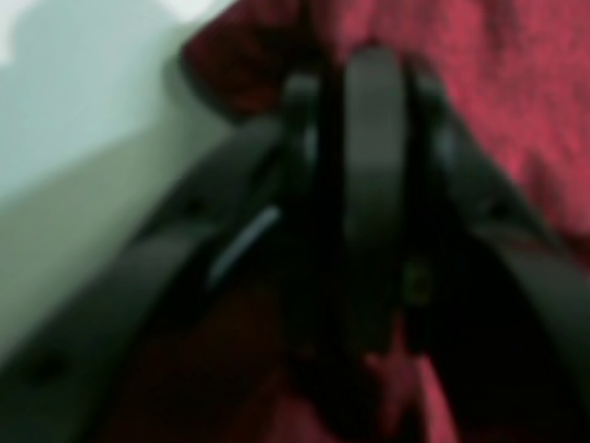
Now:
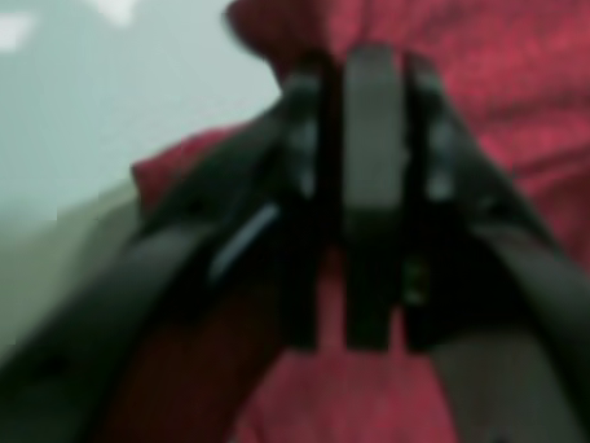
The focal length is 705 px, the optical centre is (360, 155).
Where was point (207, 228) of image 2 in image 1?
on the gripper
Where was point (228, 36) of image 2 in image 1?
hidden
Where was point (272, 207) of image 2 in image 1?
on the gripper
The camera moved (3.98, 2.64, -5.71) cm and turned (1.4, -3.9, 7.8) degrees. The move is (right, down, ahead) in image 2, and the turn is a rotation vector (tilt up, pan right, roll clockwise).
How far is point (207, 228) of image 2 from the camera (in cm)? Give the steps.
In image 1: it moves with the camera, so can't triangulate
Estimated depth ≈ 8.4 cm
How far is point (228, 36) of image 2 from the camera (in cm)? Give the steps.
In image 1: hidden, so can't triangulate
Estimated depth ≈ 18.0 cm
